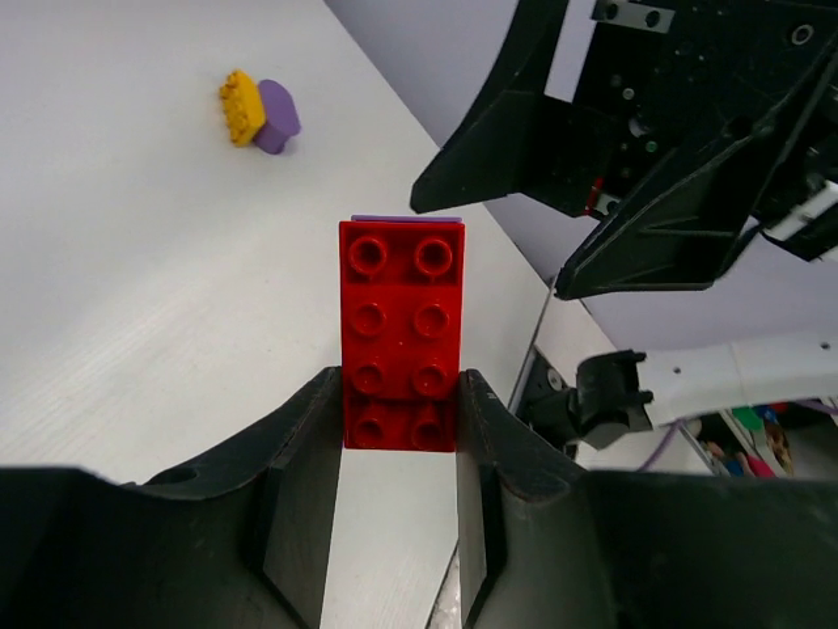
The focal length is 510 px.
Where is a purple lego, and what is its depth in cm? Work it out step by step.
Location: (280, 127)
Endpoints: (275, 154), (281, 86)
Size in the image = √((281 − 275)² + (154 − 86)²) = 68 px
Physical size ≈ 6.7 cm
Distance from the camera = focal length × physical size / size in the image = 510 × 6.7 / 68 = 50.2 cm
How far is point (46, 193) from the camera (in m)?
0.340
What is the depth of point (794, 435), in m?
2.465
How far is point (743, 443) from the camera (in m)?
2.255
